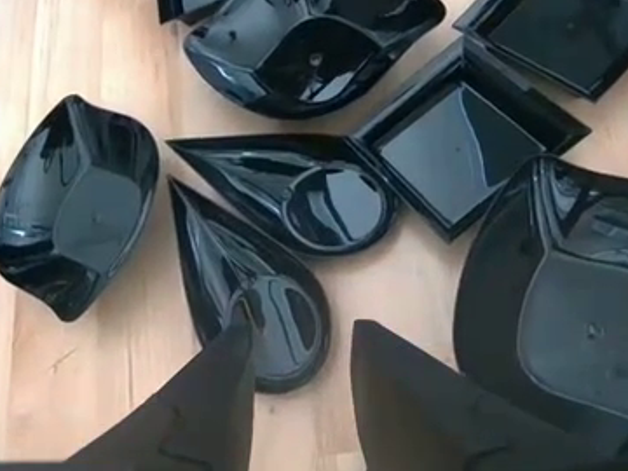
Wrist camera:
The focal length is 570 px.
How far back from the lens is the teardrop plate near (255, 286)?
Around 21.6 centimeters
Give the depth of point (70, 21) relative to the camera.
Around 31.6 centimeters
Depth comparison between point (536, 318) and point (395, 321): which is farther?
Point (395, 321)
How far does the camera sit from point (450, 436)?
Around 6.7 centimeters
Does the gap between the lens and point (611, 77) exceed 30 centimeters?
Nope
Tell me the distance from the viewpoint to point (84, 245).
Around 23.2 centimeters
